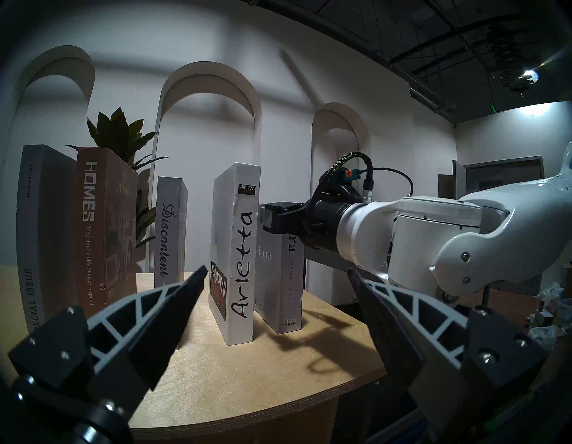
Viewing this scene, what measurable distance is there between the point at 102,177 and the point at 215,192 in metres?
0.215

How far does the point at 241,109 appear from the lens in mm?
1883

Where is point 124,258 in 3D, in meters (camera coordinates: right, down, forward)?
(-0.255, 0.063, 0.329)

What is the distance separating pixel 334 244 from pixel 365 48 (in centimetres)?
306.6

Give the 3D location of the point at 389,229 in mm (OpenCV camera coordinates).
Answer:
(120, 10, 232)

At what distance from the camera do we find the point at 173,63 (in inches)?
57.02

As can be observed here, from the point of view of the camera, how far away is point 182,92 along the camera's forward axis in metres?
1.661

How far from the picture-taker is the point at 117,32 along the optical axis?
1.235 meters

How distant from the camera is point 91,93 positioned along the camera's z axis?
47.48 inches

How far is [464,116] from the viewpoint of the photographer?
3614 mm

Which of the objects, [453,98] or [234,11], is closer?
[234,11]

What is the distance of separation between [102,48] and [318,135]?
80.36 inches

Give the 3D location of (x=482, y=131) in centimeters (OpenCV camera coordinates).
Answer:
(358.7, -157.8, 314.9)

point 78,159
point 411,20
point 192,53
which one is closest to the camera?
point 78,159

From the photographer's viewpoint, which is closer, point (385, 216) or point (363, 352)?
point (385, 216)

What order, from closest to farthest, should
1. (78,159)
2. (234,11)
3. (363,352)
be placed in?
(78,159) < (363,352) < (234,11)

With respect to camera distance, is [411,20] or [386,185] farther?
[411,20]

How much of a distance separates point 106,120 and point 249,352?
1337 mm

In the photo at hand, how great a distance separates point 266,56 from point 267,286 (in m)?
2.098

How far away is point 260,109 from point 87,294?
1.855 meters

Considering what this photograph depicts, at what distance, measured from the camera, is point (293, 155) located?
1.891 metres

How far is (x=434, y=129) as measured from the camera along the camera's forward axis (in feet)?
10.899

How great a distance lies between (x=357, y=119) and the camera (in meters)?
2.315
